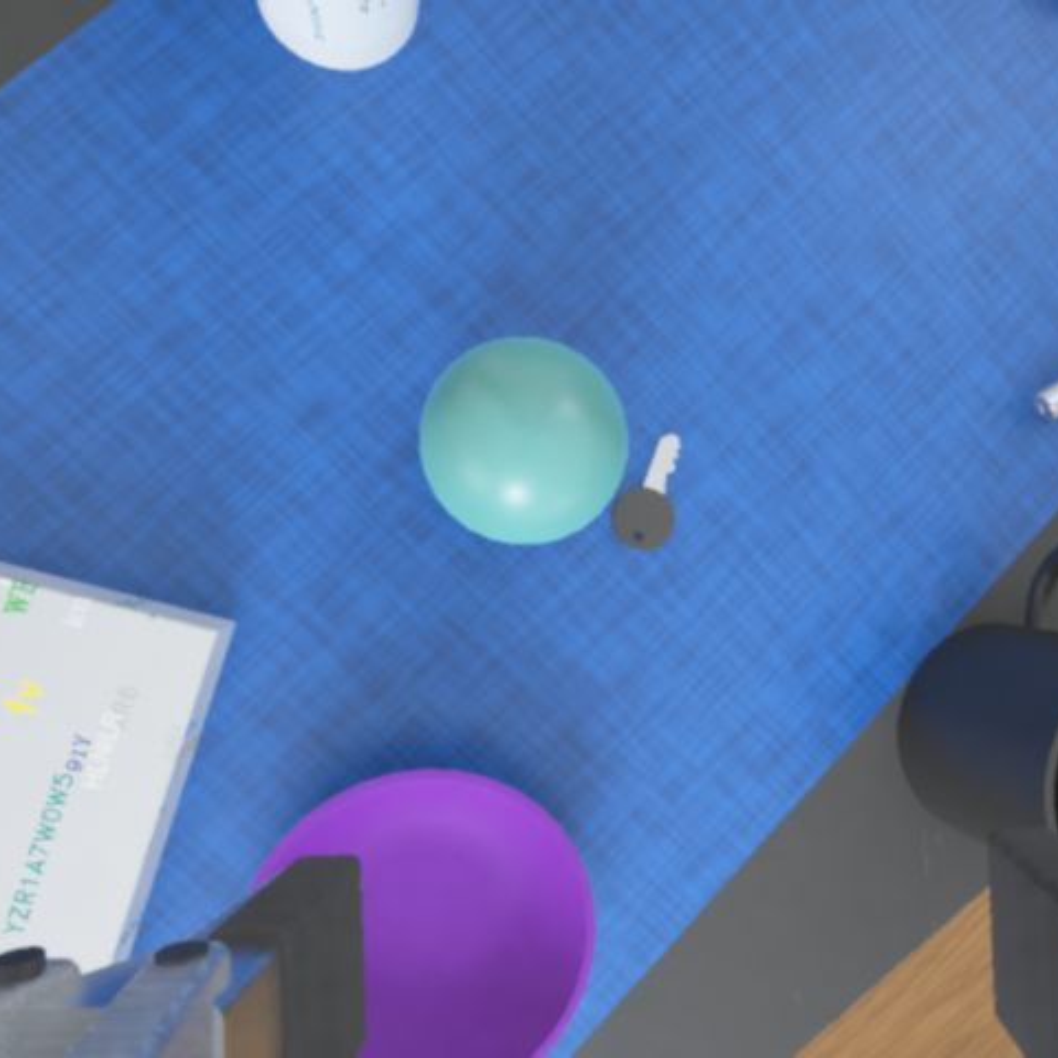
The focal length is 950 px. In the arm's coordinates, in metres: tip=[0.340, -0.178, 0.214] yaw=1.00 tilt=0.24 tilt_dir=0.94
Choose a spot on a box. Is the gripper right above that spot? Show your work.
Box: pixel (69, 757)
Spot straight below the gripper: (513, 675)
Offset right in the picture ≈ -0.132 m
Offset up in the picture ≈ -0.011 m
Picture right, in the arm's axes = (cos(yaw), sin(yaw)) = (cos(1.00), sin(1.00)) = (0.540, 0.841)
Picture up, in the arm's axes = (-sin(yaw), cos(yaw)) = (-0.841, 0.540)
Move = offset right × picture right + offset up × picture up = -0.132 × (0.540, 0.841) + (-0.011) × (-0.841, 0.540) = (-0.062, -0.117) m
New position = tip + move = (0.340, -0.178) + (-0.062, -0.117) = (0.278, -0.295) m
Length of the move = √((-0.062)² + (-0.117)²) = 0.132 m
Lined up (within 0.02 m)? 0.132 ≥ 0.02, so no
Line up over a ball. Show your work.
Ball: pixel (523, 439)
Spot straight below the gripper: (513, 675)
Offset right in the picture ≈ -0.001 m
Offset up in the picture ≈ 0.077 m
Picture right, in the arm's axes = (cos(yaw), sin(yaw)) = (cos(1.00), sin(1.00)) = (0.540, 0.841)
Picture up, in the arm's axes = (-sin(yaw), cos(yaw)) = (-0.841, 0.540)
Move = offset right × picture right + offset up × picture up = -0.001 × (0.540, 0.841) + 0.077 × (-0.841, 0.540) = (-0.065, 0.041) m
New position = tip + move = (0.340, -0.178) + (-0.065, 0.041) = (0.275, -0.137) m
Length of the move = √((-0.065)² + 0.041²) = 0.077 m
Already lined up (within 0.02 m)? 0.077 ≥ 0.02, so no
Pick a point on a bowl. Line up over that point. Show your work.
Bowl: pixel (457, 913)
Spot straight below the gripper: (513, 675)
Offset right in the picture ≈ -0.023 m
Offset up in the picture ≈ -0.081 m
Picture right, in the arm's axes = (cos(yaw), sin(yaw)) = (cos(1.00), sin(1.00)) = (0.540, 0.841)
Picture up, in the arm's axes = (-sin(yaw), cos(yaw)) = (-0.841, 0.540)
Move = offset right × picture right + offset up × picture up = -0.023 × (0.540, 0.841) + (-0.081) × (-0.841, 0.540) = (0.056, -0.063) m
New position = tip + move = (0.340, -0.178) + (0.056, -0.063) = (0.396, -0.241) m
Length of the move = √(0.056² + (-0.063)²) = 0.084 m
Already lined up (within 0.02 m)? 0.084 ≥ 0.02, so no
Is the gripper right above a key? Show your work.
Key: pixel (649, 503)
Spot straight below the gripper: (513, 675)
Offset right in the picture ≈ 0.051 m
Offset up in the picture ≈ 0.060 m
Picture right, in the arm's axes = (cos(yaw), sin(yaw)) = (cos(1.00), sin(1.00)) = (0.540, 0.841)
Picture up, in the arm's axes = (-sin(yaw), cos(yaw)) = (-0.841, 0.540)
Move = offset right × picture right + offset up × picture up = 0.051 × (0.540, 0.841) + 0.060 × (-0.841, 0.540) = (-0.023, 0.075) m
New position = tip + move = (0.340, -0.178) + (-0.023, 0.075) = (0.317, -0.103) m
Length of the move = √((-0.023)² + 0.075²) = 0.078 m
Lined up (within 0.02 m)? 0.078 ≥ 0.02, so no
